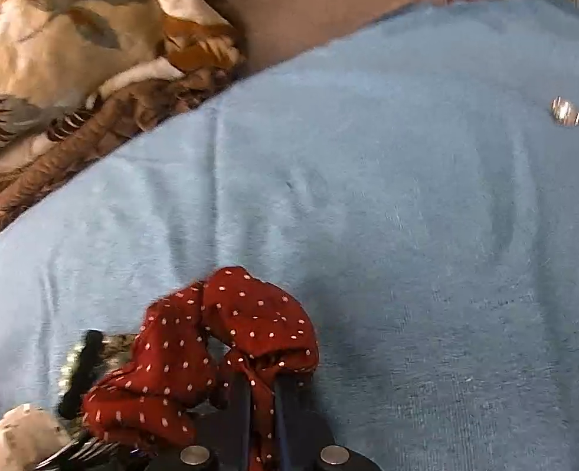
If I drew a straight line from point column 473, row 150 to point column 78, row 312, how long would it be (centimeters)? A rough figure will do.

About 28 cm apart.

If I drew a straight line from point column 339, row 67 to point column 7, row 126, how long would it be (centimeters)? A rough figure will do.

About 37 cm apart.

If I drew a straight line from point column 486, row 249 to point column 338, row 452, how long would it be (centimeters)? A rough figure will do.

About 12 cm apart.

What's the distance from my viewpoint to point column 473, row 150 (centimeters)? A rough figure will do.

Close to 19 cm.

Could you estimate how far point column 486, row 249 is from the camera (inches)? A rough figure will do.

Looks like 6 in.

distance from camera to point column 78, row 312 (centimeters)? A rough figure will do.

Around 23 cm.

